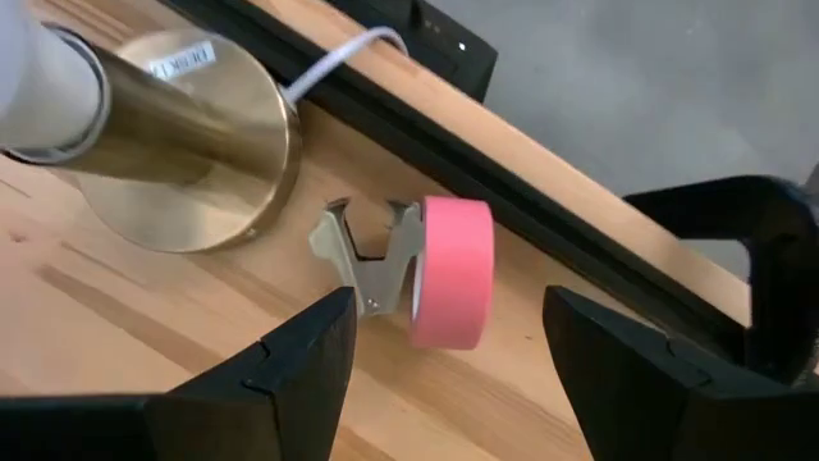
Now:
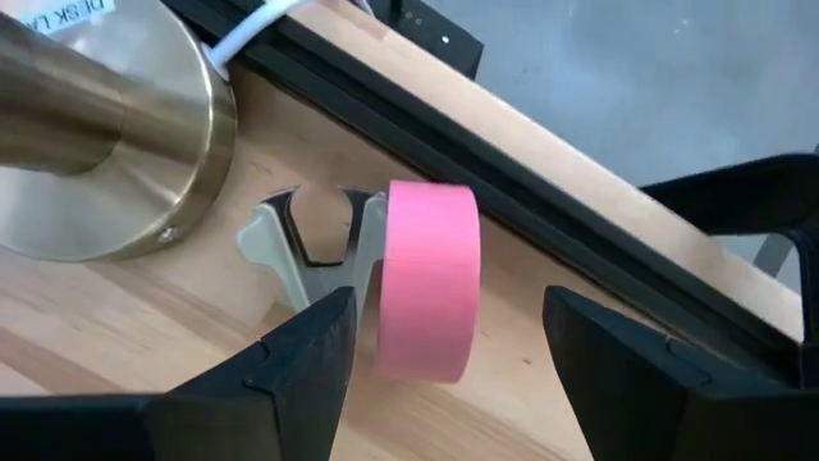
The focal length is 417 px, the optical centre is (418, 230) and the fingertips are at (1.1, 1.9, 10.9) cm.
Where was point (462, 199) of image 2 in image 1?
[481, 211]
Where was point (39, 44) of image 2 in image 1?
[158, 87]
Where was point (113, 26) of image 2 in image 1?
[212, 72]
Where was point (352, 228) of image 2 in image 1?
[393, 231]
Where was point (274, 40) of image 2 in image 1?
[333, 82]
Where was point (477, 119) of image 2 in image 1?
[495, 145]
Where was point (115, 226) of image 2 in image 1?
[213, 226]
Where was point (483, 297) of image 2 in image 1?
[495, 288]
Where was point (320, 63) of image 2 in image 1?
[368, 100]
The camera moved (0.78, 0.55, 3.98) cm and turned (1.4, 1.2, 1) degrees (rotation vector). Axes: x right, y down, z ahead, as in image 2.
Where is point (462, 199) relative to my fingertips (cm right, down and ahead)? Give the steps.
Same point in image 1: (481, 211)
Lens distortion: small
With the camera's turn undone = (481, 211) rotated by (-1.4, -1.2, -1) degrees = (472, 220)
Disparity in y = 220 - 199 = 21 px
Pixels from centre = 220 - 230 = -10 px
Depth = (focal length * move down - pixels from centre * move ahead) / disparity = (417 * 0.55 - (-10) * 3.98) / 21 = (229.35 - (-39.8)) / 21 = 269.15 / 21 = 12.8 cm
Right of the camera = (x - centre x) * depth / focal length = (462 - 418) * 12.8 / 417 = 1.4 cm
Down from the camera = (y - centre y) * depth / focal length = (199 - 230) * 12.8 / 417 = -1.0 cm
Offset = (right, down, depth) - fingertips = (1.4, -1.0, 12.8) - (1.1, 1.9, 10.9) = (0.3, -2.9, 1.9) cm
Between the fingers? no
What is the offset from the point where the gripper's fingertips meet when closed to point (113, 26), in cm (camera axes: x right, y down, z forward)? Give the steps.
Same point in image 1: (212, 72)
Lens distortion: small
With the camera's turn undone = (212, 72) rotated by (-1.4, -1.2, -1) degrees = (200, 86)
Disparity in x = 200 - 113 = 87 px
Pixels from centre = 200 - 418 = -218 px
Depth = (focal length * move right - pixels from centre * move ahead) / disparity = (417 * 0.78 - (-218) * 3.98) / 87 = (325.26 - (-867.64)) / 87 = 1192.9 / 87 = 13.7 cm
Right of the camera: about -10.2 cm
Down from the camera: about -6.8 cm
Offset = (right, down, depth) - fingertips = (-10.2, -6.8, 13.7) - (1.1, 1.9, 10.9) = (-11.3, -8.7, 2.8) cm
Between the fingers? no
